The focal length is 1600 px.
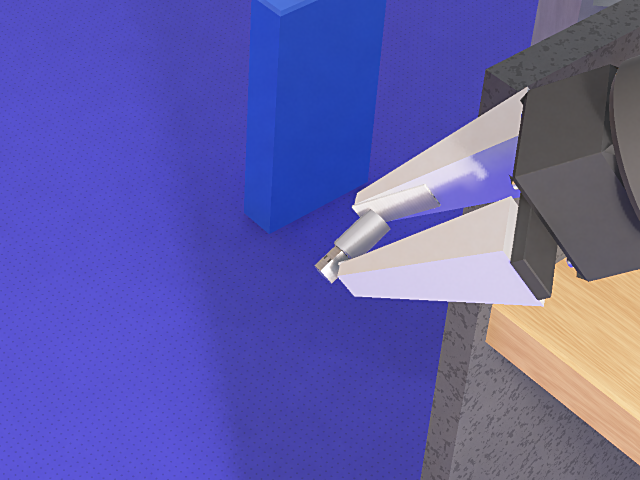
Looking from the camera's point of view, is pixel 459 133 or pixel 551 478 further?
pixel 551 478

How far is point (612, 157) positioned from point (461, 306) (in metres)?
0.269

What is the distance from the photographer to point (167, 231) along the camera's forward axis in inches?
80.38

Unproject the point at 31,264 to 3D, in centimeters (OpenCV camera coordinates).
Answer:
(-35.8, 3.0, 198.2)

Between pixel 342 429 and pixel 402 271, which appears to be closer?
pixel 402 271

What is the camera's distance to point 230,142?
2182 mm

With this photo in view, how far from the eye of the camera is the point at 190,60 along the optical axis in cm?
231.5

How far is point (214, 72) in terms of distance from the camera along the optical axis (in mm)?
2297

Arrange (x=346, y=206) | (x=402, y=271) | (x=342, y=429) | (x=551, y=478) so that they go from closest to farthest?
(x=402, y=271)
(x=551, y=478)
(x=342, y=429)
(x=346, y=206)

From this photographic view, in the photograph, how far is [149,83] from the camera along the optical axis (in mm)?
2269

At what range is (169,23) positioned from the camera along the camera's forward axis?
7.809ft

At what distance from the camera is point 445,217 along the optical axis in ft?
6.868

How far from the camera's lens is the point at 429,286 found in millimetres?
597

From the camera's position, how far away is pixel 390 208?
0.639 meters

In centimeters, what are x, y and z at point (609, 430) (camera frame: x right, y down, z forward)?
(14.0, 9.2, 77.2)

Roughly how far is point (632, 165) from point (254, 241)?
151.2cm

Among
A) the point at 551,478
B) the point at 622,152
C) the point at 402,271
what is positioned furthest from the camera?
the point at 551,478

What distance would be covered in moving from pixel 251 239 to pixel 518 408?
1165mm

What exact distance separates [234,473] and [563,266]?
989 mm

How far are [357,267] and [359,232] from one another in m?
0.023

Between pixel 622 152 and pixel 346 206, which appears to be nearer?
pixel 622 152

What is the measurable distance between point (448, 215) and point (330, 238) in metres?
0.165

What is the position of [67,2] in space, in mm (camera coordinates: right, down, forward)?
(-380, -357, 2405)
